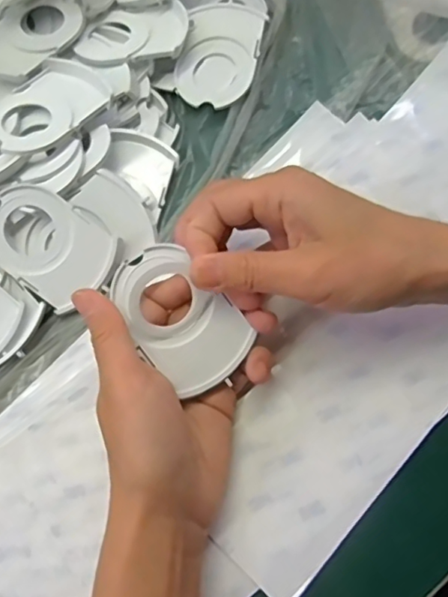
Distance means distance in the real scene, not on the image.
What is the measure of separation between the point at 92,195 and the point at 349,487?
0.219 metres

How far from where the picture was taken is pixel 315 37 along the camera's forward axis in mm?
379

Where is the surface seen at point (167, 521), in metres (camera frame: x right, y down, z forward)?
(-0.025, 0.097, 0.237)

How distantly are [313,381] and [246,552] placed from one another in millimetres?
95

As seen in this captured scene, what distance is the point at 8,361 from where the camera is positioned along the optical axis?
31.5cm

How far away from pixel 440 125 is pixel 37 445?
0.313m

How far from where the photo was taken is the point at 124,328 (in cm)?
25.9

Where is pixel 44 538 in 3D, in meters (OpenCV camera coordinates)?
(-0.096, 0.128, 0.287)

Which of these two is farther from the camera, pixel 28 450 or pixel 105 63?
pixel 105 63

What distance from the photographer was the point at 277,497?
289 mm

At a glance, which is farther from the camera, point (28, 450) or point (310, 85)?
point (310, 85)

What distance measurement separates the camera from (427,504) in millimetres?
295

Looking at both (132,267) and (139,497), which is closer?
(139,497)

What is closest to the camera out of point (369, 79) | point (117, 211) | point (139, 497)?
point (139, 497)

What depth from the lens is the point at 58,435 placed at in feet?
0.991

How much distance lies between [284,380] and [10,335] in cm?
16.3

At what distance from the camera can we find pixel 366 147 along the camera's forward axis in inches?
13.74

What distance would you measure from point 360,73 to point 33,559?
0.355m

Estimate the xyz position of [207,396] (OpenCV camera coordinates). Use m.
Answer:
(-0.009, 0.052, 0.286)

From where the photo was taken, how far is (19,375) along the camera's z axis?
0.316 meters

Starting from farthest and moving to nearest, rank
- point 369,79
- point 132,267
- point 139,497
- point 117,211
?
point 369,79, point 117,211, point 132,267, point 139,497

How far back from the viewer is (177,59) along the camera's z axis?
36.9 centimetres

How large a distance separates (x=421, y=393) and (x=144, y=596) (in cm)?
17.4
